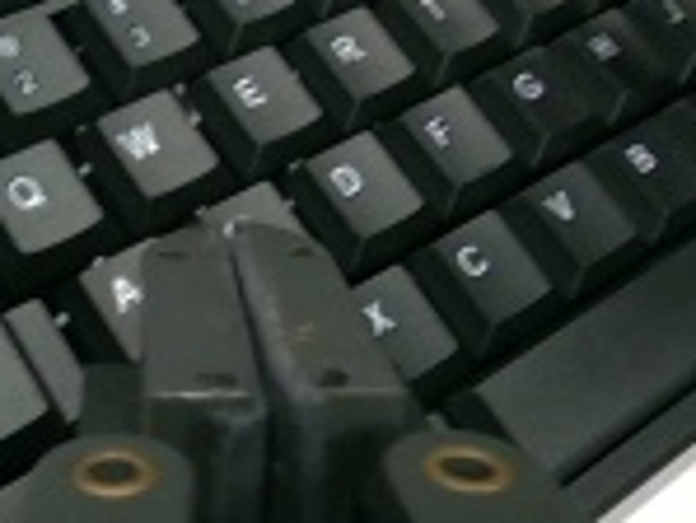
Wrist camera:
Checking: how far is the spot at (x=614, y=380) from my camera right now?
152 millimetres
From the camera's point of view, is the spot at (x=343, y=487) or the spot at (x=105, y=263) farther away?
the spot at (x=105, y=263)
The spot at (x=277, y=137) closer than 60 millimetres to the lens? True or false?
false
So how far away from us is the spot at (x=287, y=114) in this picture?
149 millimetres
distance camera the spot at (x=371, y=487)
72 millimetres
